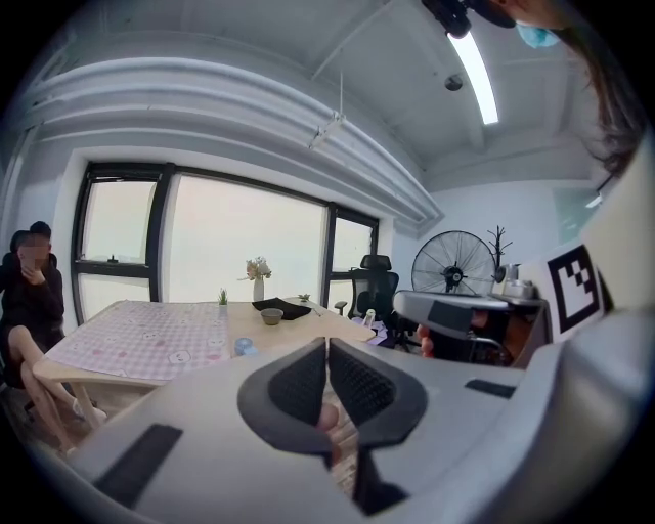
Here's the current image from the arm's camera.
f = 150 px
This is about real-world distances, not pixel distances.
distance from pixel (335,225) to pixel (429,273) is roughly 1.2 m
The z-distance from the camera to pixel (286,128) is 0.9 m.
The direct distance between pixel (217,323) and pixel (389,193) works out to 2.2 m.
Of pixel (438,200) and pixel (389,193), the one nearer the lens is pixel (389,193).
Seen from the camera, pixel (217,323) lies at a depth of 0.6 m.
